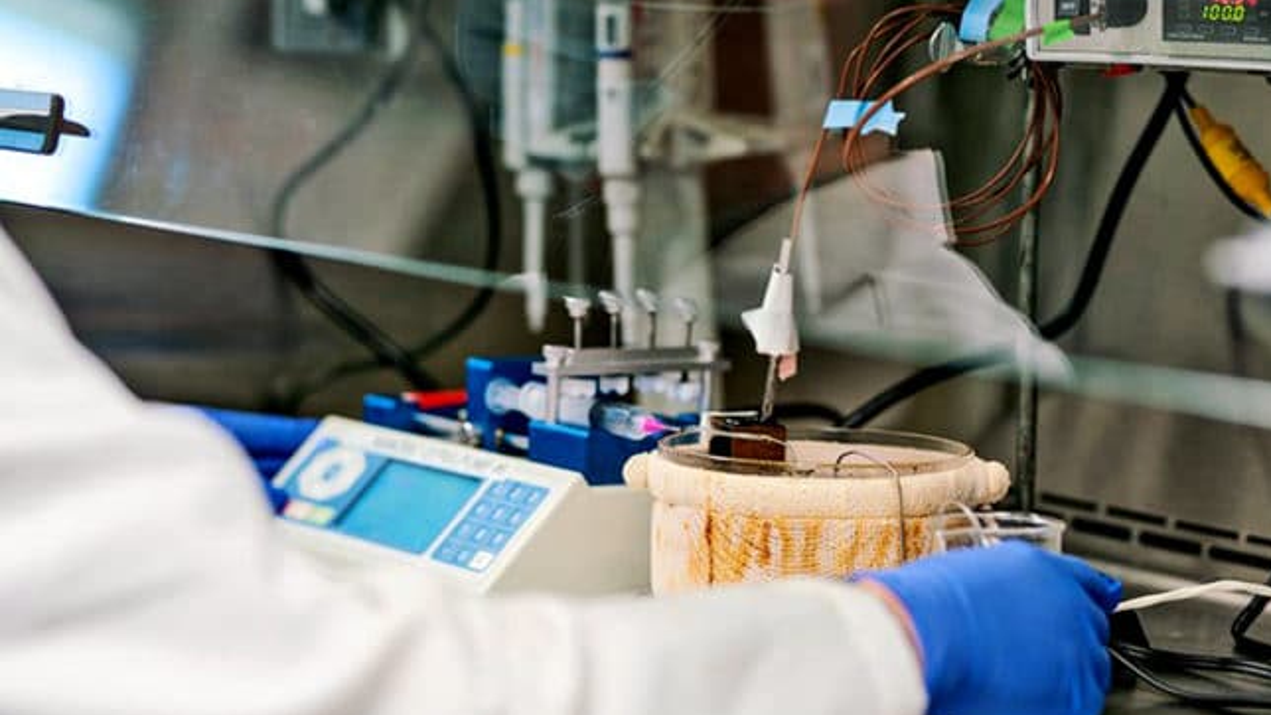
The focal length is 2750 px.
- If I drew a straight line from the white connector seen at (776,315) to the metal rod seen at (1025,372), how long would it be? Report lengths in feet. Round it. Leave out the unit.
= 1
- For this image, determine the depth of the woven insulation wrap. Report lengths in feet. Round it. Leave out the unit.
= 4
- Verify: the white connector has smaller depth from the camera than the metal rod seen at (1025,372).
= yes
- distance from camera to the blue digital device seen at (460,516)? Report lengths in feet. Round it. Leave out the unit.
= 5
- What's the depth to pixel (930,172)? Report lengths in feet. Round it. Leave out the unit.
= 5
- What's the z-distance of pixel (987,396) from the camera? Report lengths in feet. Round it. Leave out the unit.
= 6
- Which lies at a shorter distance from the camera: pixel (437,115) or pixel (168,455)?
= pixel (168,455)
